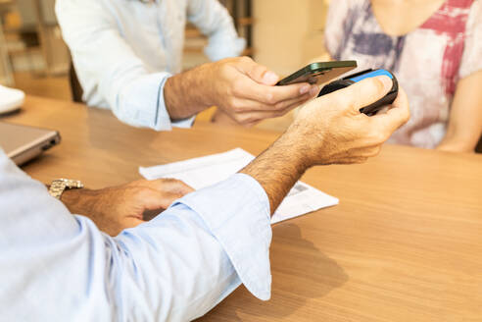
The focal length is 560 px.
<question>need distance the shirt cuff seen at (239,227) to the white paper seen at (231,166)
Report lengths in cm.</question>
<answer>My estimate is 33.1 centimeters.</answer>
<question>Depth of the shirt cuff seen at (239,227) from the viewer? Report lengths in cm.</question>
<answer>58.6 centimeters.</answer>
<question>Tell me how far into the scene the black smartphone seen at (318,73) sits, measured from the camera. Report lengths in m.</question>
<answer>That's 0.736 meters.</answer>
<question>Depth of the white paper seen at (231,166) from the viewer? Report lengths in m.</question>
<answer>0.911 meters.</answer>
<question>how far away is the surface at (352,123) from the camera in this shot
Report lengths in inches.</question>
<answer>Estimated at 26.8 inches.</answer>
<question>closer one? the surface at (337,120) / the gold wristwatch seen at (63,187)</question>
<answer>Going with the surface at (337,120).</answer>
